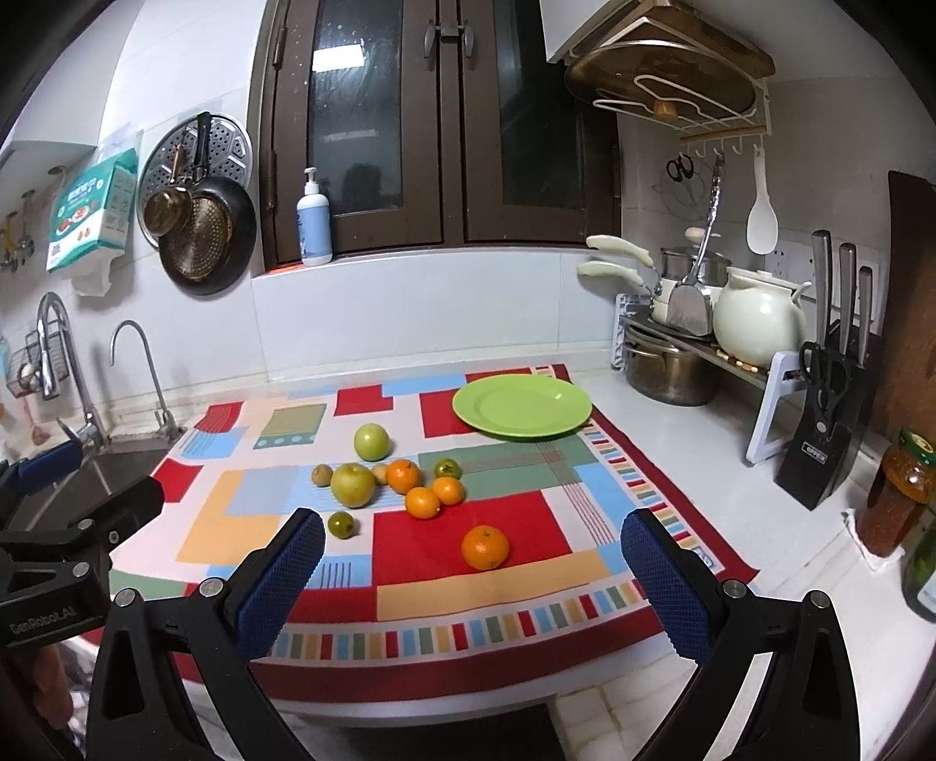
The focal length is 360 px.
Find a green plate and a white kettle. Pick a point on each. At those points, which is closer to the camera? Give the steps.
Green plate: pixel (502, 405), depth ≈ 58.8 cm
White kettle: pixel (759, 318), depth ≈ 35.7 cm
Comparison: 35.7 < 58.8
Closer to the camera: white kettle
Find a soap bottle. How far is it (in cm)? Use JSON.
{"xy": [313, 218], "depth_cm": 53.1}
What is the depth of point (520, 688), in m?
0.193
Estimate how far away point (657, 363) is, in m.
0.573
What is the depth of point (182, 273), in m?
0.465
